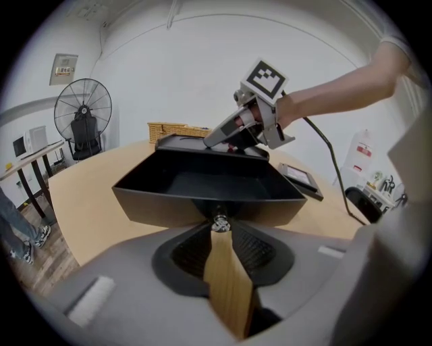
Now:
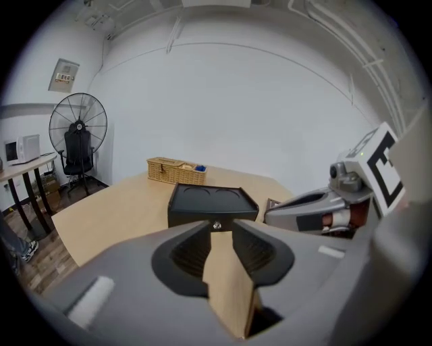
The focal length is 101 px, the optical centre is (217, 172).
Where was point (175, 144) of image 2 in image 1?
[180, 115]
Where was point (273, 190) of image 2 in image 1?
[284, 159]
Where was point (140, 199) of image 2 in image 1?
[137, 155]
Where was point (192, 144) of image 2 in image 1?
[197, 113]
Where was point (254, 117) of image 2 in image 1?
hidden
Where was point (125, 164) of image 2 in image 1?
[132, 142]
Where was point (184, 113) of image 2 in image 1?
[188, 83]
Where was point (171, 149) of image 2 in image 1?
[177, 121]
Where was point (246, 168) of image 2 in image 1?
hidden
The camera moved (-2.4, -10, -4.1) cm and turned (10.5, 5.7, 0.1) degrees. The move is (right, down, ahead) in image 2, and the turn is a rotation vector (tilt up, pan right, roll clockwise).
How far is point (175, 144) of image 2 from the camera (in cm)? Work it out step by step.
In image 1: (180, 115)
Lens distortion: too large to triangulate
Depth ≈ 96.8 cm
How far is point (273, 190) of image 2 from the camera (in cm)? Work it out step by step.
In image 1: (284, 159)
Lens distortion: too large to triangulate
Depth ≈ 63.0 cm
